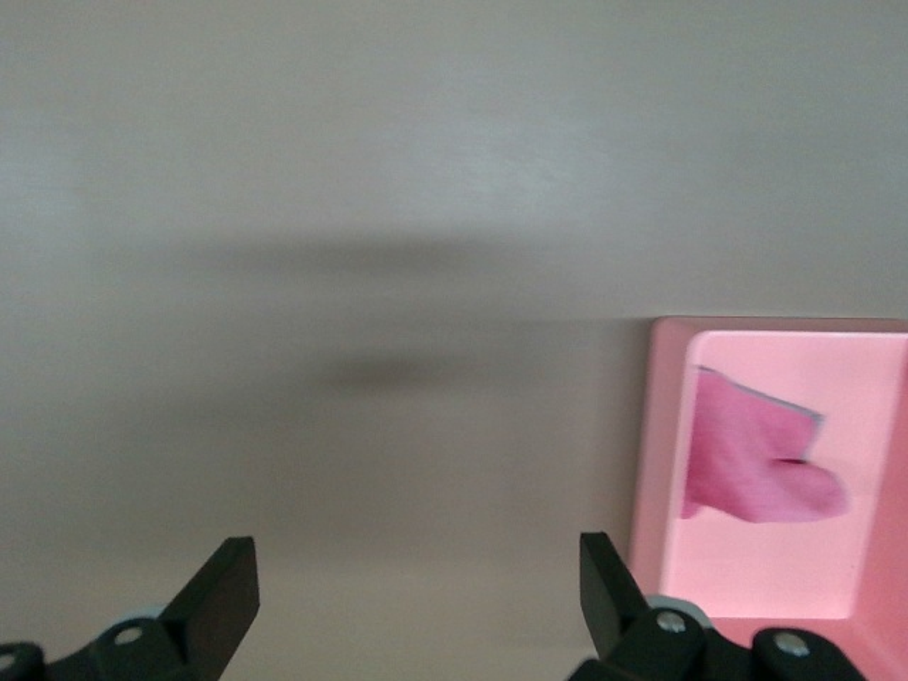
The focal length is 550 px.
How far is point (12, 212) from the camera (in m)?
0.452
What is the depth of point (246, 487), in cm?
50.8
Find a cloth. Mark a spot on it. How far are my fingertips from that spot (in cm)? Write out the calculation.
Where the fingertips would meet: pixel (421, 542), depth ≈ 16.4 cm
Cloth: pixel (752, 460), depth ≈ 49.0 cm
Ahead = object depth - fingertip depth = 49.0 - 16.4 = 32.6 cm
Right of the fingertips ≈ 27.6 cm
Down from the fingertips ≈ 4.6 cm
Total distance = √(ahead² + right² + down²) = √(32.6² + 27.6² + 4.6²) = 43.0 cm
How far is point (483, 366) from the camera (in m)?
0.480
